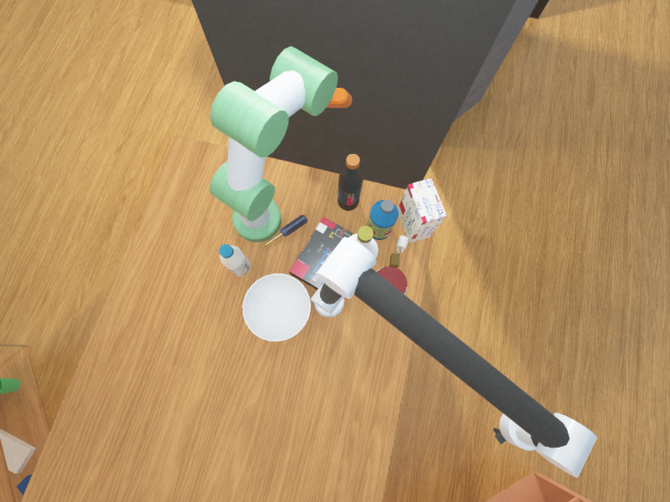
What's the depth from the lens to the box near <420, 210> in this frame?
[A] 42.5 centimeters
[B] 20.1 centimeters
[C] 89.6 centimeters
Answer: C
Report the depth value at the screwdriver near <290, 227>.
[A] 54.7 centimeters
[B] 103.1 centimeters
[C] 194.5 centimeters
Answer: B
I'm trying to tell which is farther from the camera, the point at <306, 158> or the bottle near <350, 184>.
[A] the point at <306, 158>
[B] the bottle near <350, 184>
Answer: A
